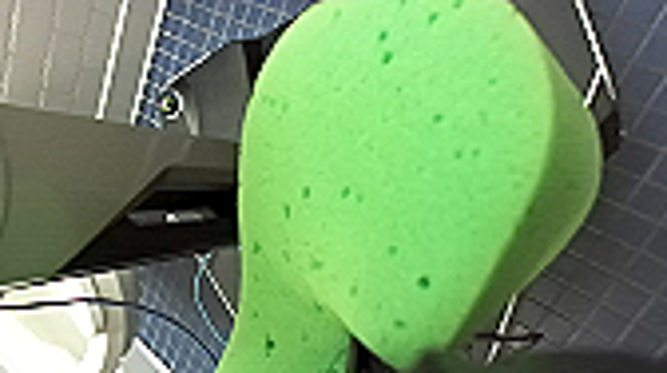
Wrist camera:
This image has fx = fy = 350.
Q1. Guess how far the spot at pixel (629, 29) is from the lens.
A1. 21.1 in

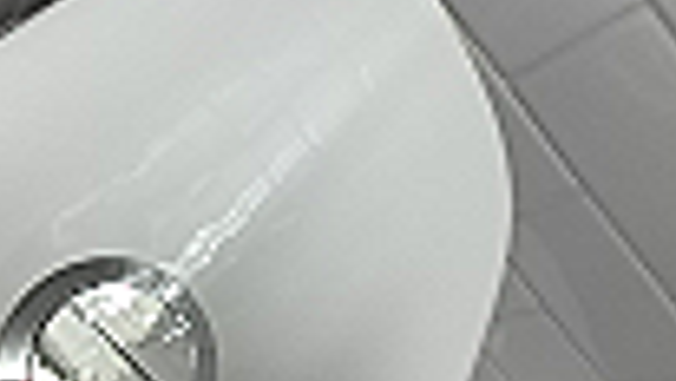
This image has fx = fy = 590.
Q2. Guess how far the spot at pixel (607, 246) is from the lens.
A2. 14.5 in

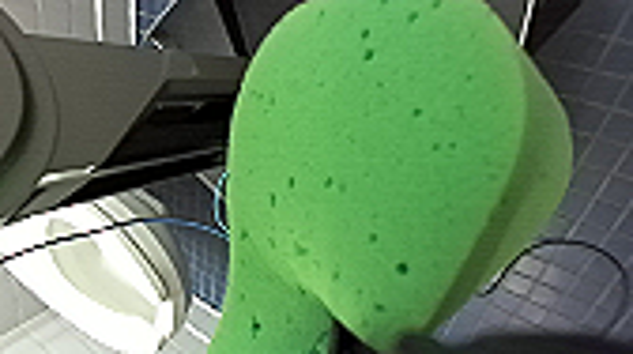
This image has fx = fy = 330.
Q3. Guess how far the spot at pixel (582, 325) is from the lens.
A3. 26.6 in

